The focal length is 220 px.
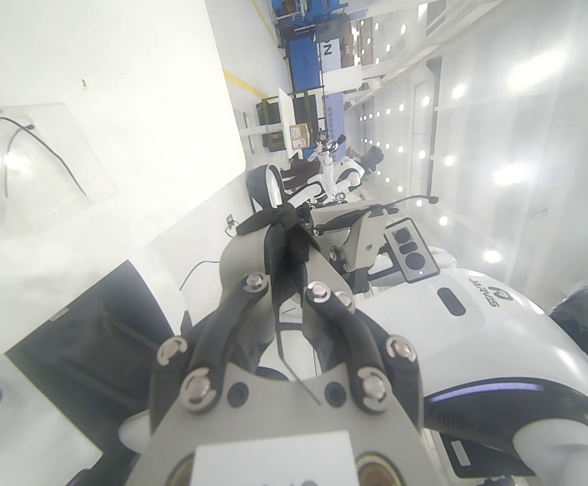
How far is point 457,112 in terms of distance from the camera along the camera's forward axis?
473.5 cm

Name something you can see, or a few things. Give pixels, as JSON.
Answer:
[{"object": "clear tray", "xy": [77, 136]}]

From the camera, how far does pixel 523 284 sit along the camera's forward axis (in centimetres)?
410.0

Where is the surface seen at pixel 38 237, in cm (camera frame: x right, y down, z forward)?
(-24.8, -0.6, 21.7)

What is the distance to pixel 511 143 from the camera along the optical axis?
12.716ft

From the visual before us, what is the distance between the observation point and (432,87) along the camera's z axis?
5.224 metres

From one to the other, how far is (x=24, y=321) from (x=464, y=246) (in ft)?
20.986

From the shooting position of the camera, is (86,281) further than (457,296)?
No

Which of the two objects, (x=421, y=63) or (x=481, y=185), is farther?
(x=421, y=63)

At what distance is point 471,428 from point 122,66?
2.502 ft

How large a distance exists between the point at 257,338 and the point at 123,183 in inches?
13.22

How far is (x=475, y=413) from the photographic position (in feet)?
1.160

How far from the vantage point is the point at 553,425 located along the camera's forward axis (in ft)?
1.015

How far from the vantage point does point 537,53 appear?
3.342 metres

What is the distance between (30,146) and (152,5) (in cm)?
38.2

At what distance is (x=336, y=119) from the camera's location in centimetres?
582.4

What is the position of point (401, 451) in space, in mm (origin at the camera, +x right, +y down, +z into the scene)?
(25, 48, 55)

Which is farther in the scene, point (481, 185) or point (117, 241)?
point (481, 185)
